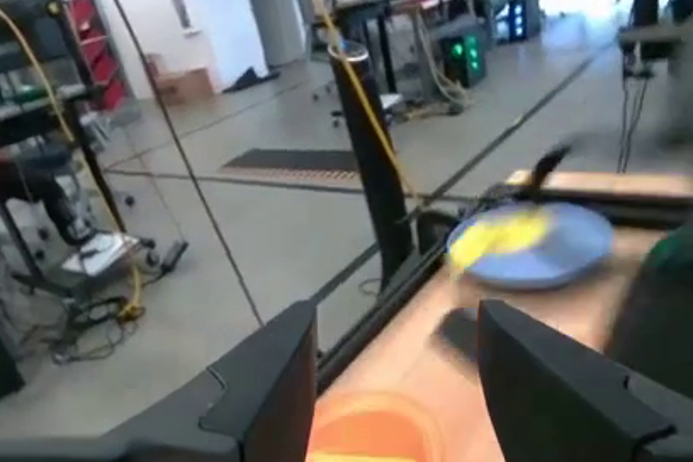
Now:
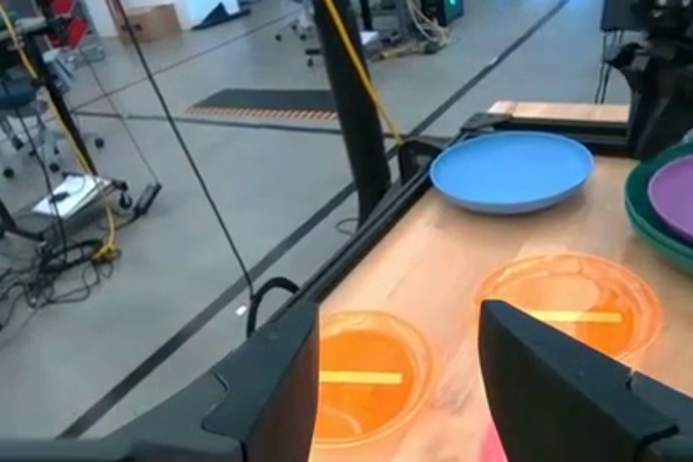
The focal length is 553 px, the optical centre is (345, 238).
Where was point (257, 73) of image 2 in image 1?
[284, 134]
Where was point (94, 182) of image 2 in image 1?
[122, 240]
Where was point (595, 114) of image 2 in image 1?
[616, 185]
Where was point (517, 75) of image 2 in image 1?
[540, 137]
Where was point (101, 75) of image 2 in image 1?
[134, 136]
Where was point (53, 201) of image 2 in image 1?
[82, 258]
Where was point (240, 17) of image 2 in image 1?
[269, 80]
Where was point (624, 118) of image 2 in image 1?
[646, 189]
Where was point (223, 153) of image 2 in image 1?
[249, 212]
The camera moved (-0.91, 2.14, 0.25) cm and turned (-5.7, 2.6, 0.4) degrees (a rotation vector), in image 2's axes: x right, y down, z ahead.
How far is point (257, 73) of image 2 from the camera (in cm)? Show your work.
In image 1: (284, 134)
Lens distortion: small
With the camera's turn undone = (284, 134) rotated by (5.7, -2.6, -0.4) degrees = (256, 75)
Shift in y = 75 − 73 = 2 px, too small to triangulate
Estimated depth ≈ 500.9 cm
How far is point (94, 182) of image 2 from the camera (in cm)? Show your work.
In image 1: (122, 240)
Lens distortion: small
With the camera's turn undone = (122, 240) rotated by (5.7, -2.6, -0.4) degrees = (91, 186)
Shift in y = 186 − 182 = 4 px, too small to triangulate
Estimated depth ≈ 301.6 cm
